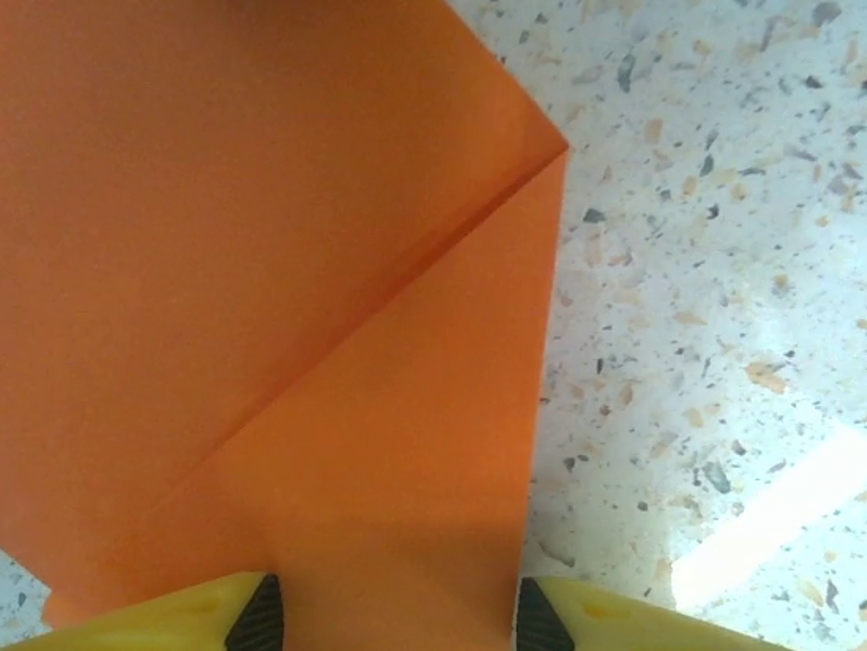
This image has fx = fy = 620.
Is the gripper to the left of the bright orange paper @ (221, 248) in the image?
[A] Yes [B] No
[B] No
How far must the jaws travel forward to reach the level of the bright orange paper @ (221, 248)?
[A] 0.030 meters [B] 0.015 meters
[A] 0.030 meters
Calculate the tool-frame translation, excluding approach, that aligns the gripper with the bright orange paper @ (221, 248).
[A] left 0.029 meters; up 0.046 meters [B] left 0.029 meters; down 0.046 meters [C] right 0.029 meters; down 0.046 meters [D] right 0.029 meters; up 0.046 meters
[A] left 0.029 meters; up 0.046 meters
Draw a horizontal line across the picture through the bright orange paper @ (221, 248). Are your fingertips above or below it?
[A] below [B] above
[A] below
